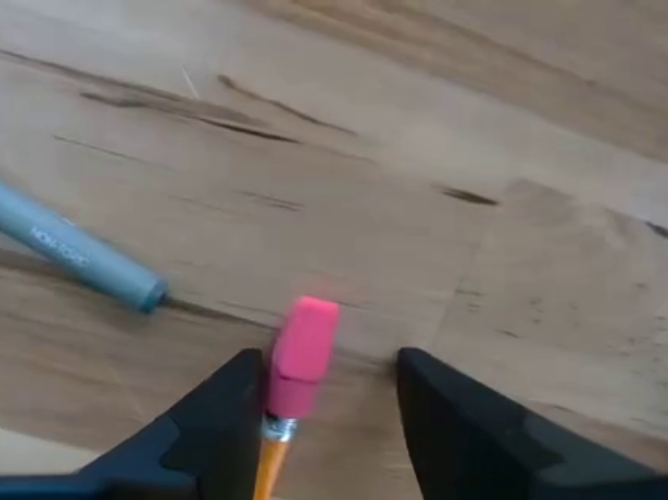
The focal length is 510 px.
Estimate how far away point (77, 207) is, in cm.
9.4
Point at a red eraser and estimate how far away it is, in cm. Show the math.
Position in the image: (302, 349)
Edge pixels: (286, 416), (314, 299)
Span in pixels = √((314 − 286)² + (416 − 299)²) = 120 px
Physical span ≈ 2.6 cm
Distance from the camera = focal length × physical span / span in pixels = 510 × 2.6 / 120 = 11.1 cm
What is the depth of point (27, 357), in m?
0.105
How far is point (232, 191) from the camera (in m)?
0.094
